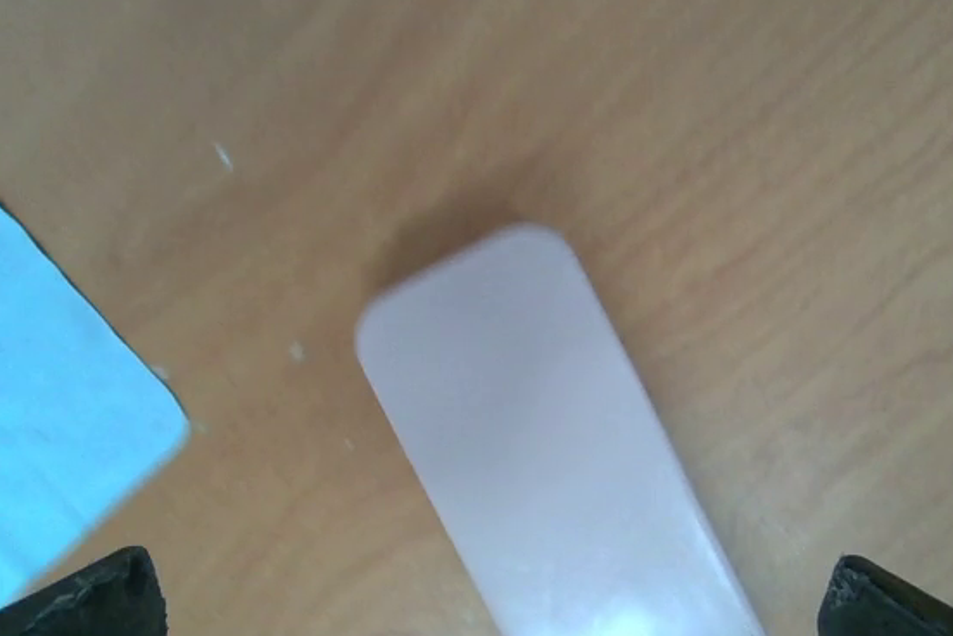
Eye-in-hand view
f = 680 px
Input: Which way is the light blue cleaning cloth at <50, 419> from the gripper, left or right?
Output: left
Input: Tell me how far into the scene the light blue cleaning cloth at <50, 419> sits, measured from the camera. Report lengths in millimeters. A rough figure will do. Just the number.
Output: 231
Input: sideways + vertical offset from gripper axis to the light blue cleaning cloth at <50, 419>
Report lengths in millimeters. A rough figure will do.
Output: 152 to the left, then 56 down
